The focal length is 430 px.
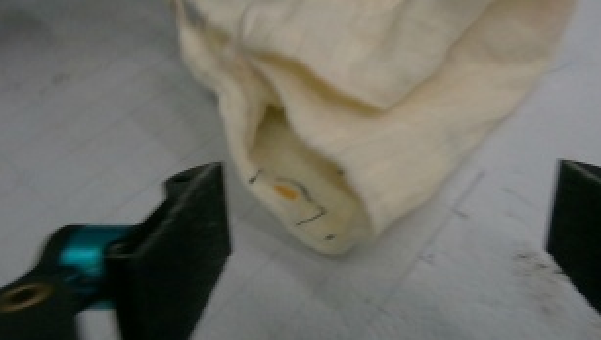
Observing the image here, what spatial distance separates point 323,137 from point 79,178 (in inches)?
3.98

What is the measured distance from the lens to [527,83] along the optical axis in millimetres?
190

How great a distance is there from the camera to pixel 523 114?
0.183 metres

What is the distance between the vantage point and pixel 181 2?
0.625 feet

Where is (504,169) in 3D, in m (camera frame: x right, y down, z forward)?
(0.083, 0.000, 0.166)

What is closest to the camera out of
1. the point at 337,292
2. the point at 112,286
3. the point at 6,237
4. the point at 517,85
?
the point at 112,286

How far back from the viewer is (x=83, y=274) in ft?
0.234

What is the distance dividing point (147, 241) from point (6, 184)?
14.2 cm

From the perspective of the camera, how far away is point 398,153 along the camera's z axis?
152 millimetres

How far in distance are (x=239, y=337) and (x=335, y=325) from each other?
1.18 inches

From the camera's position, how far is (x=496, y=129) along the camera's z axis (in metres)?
0.179

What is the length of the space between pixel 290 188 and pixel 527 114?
115 millimetres

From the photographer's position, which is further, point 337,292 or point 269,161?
point 269,161

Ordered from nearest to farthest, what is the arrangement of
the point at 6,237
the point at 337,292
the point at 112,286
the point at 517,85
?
the point at 112,286 → the point at 337,292 → the point at 6,237 → the point at 517,85

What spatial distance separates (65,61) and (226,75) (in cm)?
10.4

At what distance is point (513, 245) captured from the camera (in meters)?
0.145

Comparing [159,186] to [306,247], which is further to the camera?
[159,186]

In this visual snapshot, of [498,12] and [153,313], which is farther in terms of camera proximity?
[498,12]

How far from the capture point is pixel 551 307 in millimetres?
131

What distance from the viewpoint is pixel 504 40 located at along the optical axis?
179 mm

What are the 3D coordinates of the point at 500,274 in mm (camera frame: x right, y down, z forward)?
(68, 36, 139)

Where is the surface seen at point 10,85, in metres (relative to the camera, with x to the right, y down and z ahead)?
(-0.137, -0.041, 0.217)

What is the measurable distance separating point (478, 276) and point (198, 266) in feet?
0.322
